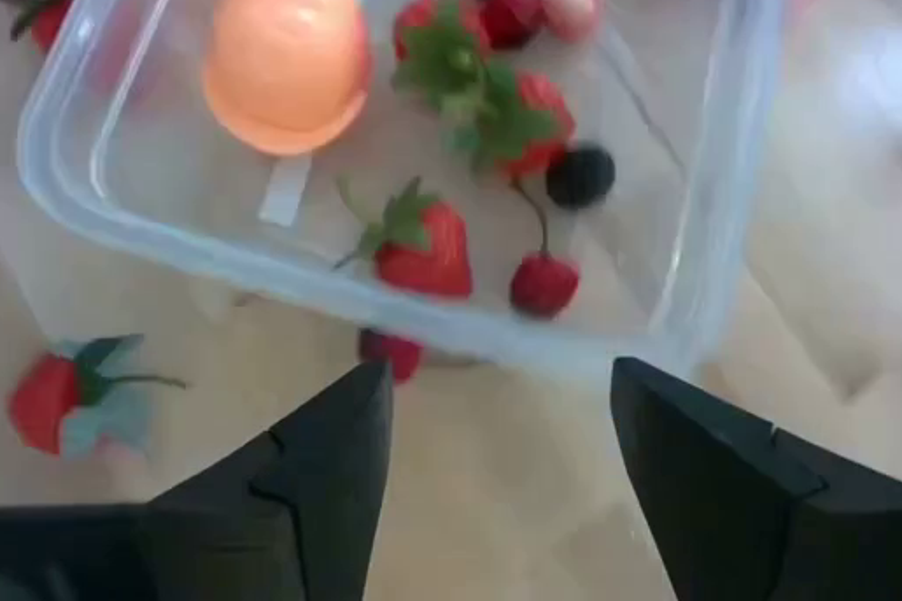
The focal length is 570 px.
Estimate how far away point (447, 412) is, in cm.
19.6
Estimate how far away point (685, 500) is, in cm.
8.0
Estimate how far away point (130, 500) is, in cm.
18.3
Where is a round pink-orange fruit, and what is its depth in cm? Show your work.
Position in the image: (282, 58)
Edges: (202, 64), (370, 64)
Size in pixels = 370 − 202 = 168 px
Physical size ≈ 5.1 cm
Depth = focal length × physical size / size in pixels = 570 × 5.1 / 168 = 17.3 cm
